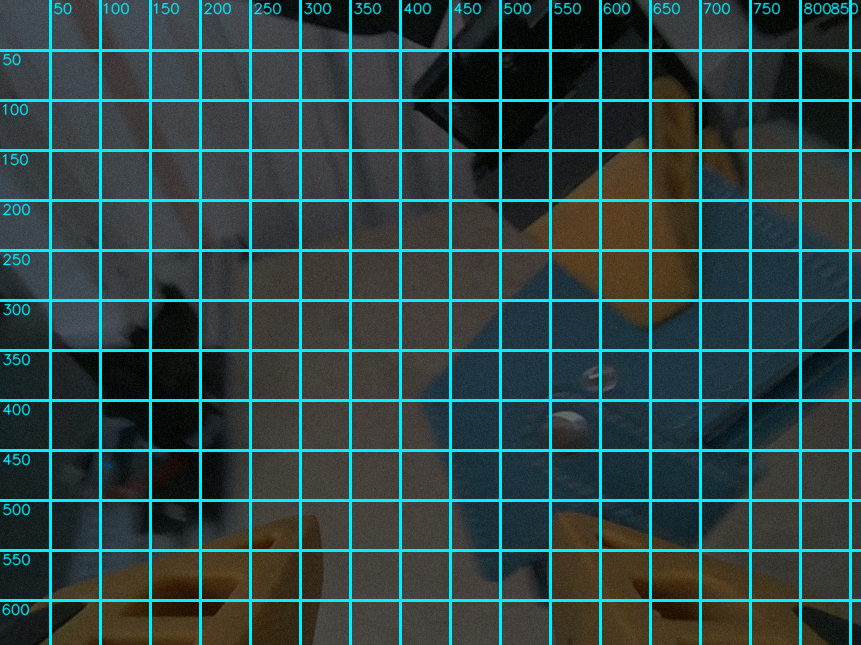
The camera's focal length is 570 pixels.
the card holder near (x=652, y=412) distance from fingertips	5.6 centimetres
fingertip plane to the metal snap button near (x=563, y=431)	3.2 centimetres
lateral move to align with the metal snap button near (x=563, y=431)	right by 2.7 centimetres
